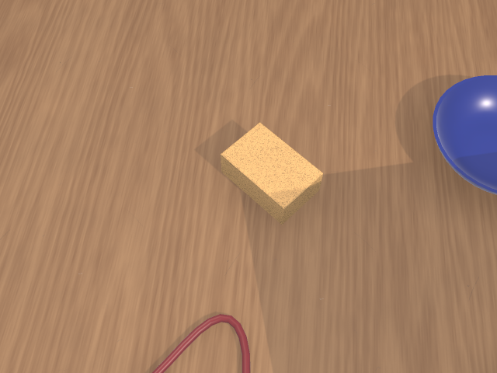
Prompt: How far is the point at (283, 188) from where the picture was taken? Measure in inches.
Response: Looks like 17.4 inches.

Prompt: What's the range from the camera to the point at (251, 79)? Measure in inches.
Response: About 21.2 inches.

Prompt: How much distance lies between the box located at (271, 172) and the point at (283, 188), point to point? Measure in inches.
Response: roughly 0.7 inches

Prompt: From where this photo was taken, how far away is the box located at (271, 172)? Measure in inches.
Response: About 17.7 inches.

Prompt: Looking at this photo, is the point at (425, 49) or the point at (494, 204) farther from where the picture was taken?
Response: I'd go with the point at (425, 49).

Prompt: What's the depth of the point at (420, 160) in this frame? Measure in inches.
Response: Looks like 19.4 inches.

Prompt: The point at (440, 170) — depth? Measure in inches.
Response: Estimated at 19.2 inches.

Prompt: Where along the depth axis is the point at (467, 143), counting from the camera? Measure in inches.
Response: Depth: 19.6 inches.

